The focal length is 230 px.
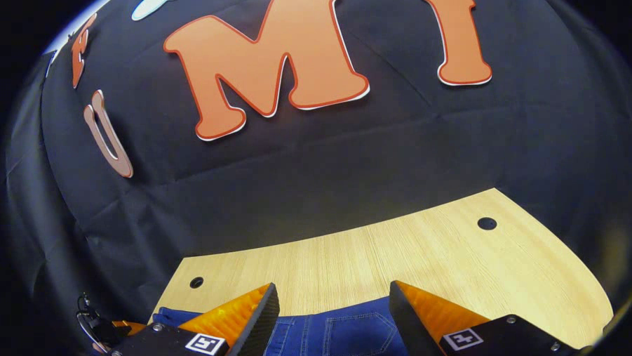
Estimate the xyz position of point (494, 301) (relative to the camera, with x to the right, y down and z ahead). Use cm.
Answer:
(32.9, 25.4, 25.4)

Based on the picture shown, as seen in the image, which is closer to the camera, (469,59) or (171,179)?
(469,59)

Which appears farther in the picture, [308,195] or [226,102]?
[308,195]

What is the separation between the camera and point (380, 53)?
1.149 feet

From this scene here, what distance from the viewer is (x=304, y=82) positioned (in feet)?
1.242

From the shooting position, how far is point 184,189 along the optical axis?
1.692ft

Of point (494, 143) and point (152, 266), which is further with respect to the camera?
point (152, 266)

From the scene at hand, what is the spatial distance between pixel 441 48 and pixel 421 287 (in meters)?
0.559

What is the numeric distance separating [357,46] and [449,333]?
1.479 feet

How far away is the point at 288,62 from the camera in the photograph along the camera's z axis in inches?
14.02

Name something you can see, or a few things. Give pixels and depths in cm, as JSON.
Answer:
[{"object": "black cloth wall", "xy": [332, 165], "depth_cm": 48.7}, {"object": "back pocket", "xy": [357, 338], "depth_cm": 27.1}]

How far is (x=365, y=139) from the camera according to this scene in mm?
452

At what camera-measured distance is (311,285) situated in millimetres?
462

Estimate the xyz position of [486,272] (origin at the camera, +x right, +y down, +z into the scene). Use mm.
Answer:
(354, 217, 328)

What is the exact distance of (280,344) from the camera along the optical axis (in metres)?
0.282

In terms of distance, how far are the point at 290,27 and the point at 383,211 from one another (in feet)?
1.803

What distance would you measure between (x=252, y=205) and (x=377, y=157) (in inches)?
13.02

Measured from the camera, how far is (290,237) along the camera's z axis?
626 mm
